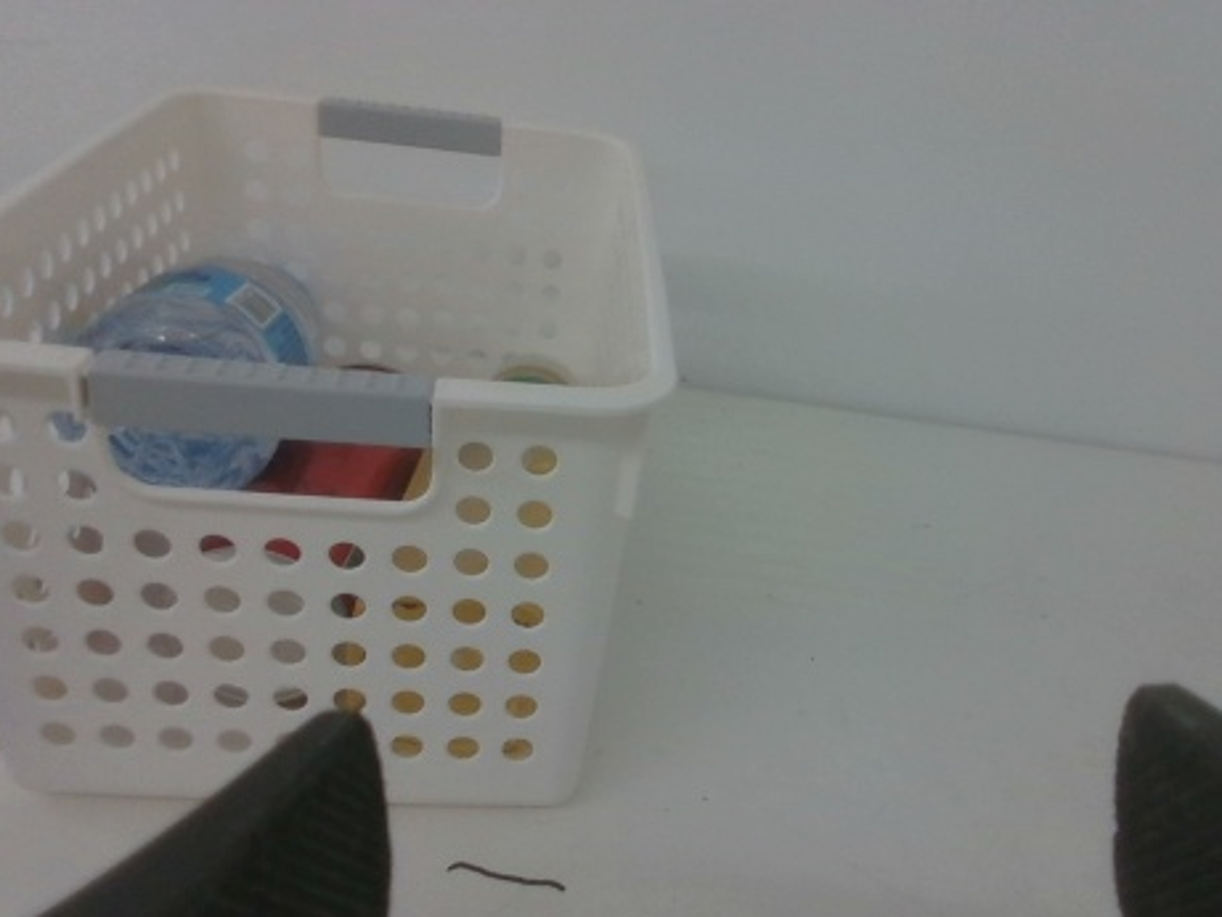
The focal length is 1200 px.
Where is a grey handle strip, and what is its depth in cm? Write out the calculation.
Pixel: (409, 125)
Opposite edges: (317, 117), (499, 138)
Size in the image = sqrt((499 - 317)^2 + (138 - 117)^2) = 183 px
Actual size: about 7.2 cm
Distance from the camera = focal length * actual size / size in the image = 1200 * 7.2 / 183 = 47.2 cm
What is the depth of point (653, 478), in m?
0.55
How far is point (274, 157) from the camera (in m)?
0.49
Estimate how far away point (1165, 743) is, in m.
0.11
